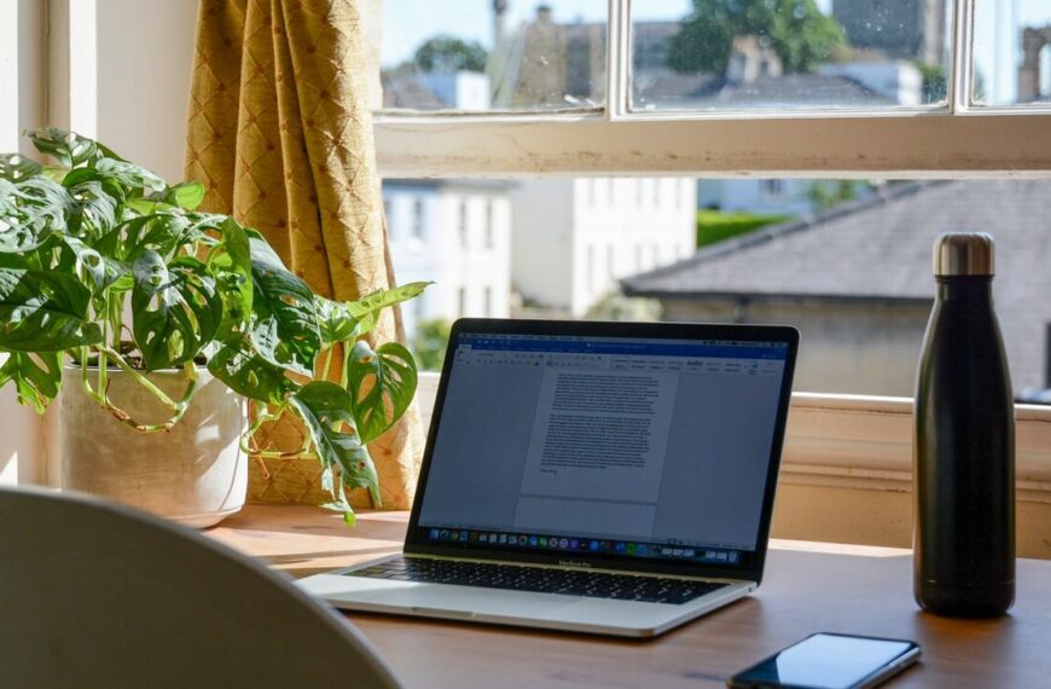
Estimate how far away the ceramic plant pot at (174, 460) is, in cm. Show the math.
Opposite edges: (61, 458), (248, 459)
True size: about 17.2 cm
Size in the image = sqrt((248 - 61)^2 + (459 - 458)^2) = 187 px
Focal length: about 1360 px
Distance from the camera = focal length * true size / size in the image = 1360 * 17.2 / 187 = 125.1 cm
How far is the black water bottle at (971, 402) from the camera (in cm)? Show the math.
Opposite edges: (964, 232), (964, 617)
True size: about 27.1 cm
Size in the image = 617 - 232 = 385 px
Distance from the camera = focal length * true size / size in the image = 1360 * 27.1 / 385 = 95.7 cm
